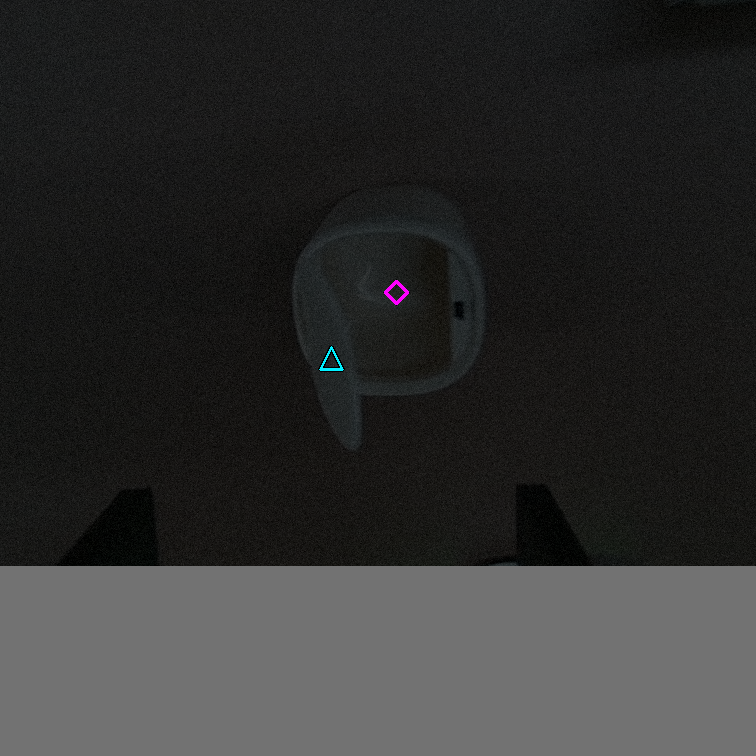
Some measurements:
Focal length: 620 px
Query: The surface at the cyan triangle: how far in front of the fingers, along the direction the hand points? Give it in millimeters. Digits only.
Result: 266
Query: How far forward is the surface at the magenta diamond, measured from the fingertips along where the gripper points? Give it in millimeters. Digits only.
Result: 413
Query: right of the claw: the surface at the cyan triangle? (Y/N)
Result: N.
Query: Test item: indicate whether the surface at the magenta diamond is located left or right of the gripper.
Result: right
